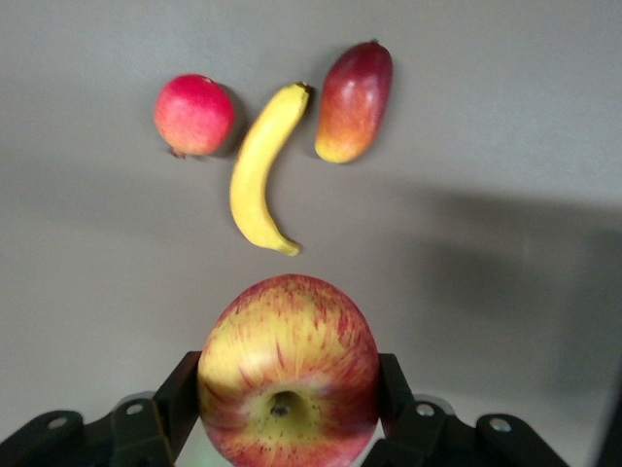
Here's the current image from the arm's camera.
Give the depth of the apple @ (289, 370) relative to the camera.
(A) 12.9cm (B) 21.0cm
(A)
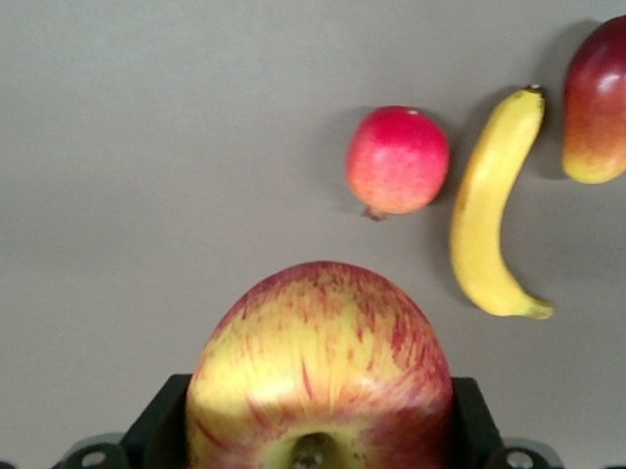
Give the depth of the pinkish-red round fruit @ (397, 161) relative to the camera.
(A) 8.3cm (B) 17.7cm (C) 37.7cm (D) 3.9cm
(C)
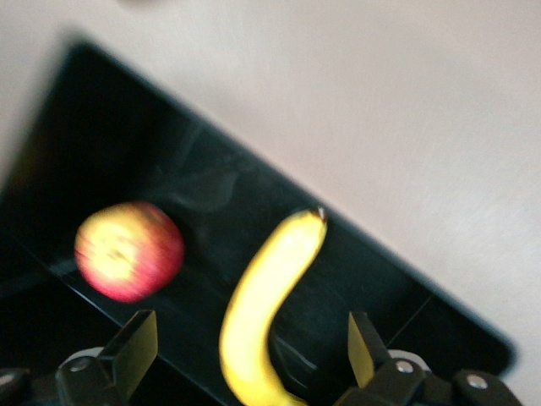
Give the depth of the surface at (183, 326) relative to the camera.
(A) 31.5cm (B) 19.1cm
(A)
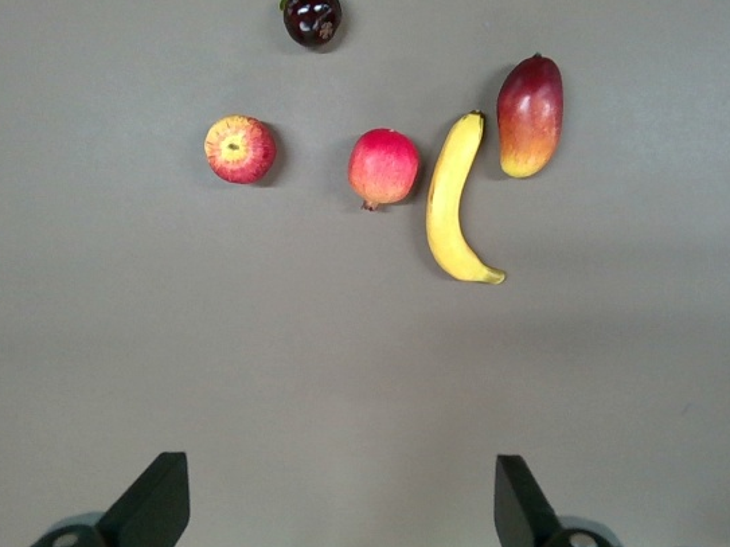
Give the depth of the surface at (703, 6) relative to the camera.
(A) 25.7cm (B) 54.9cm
(B)
